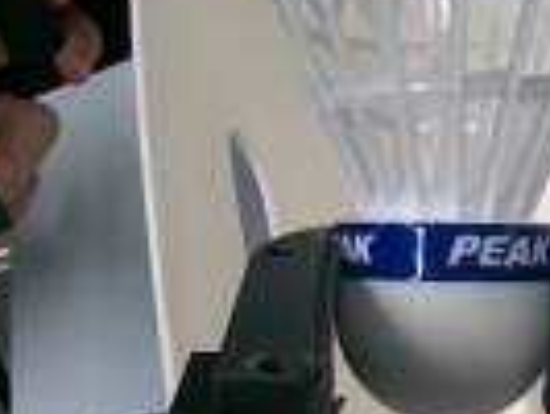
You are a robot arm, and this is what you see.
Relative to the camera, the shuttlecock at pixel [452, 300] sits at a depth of 8.6 centimetres.
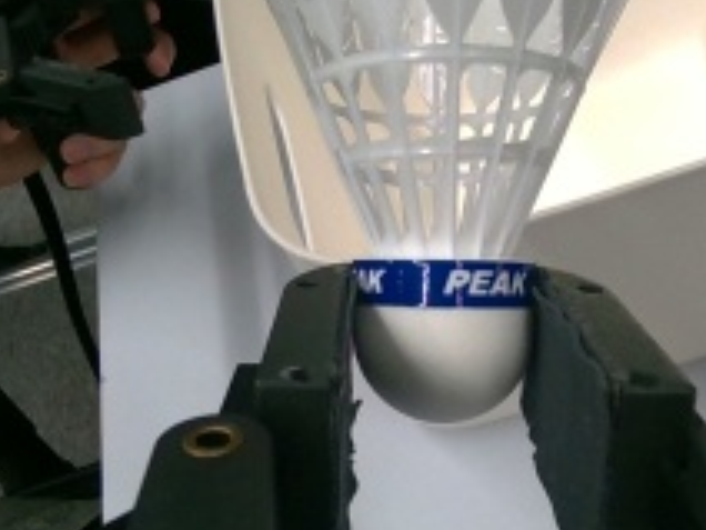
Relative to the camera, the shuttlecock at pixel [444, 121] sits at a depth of 8.4 centimetres.
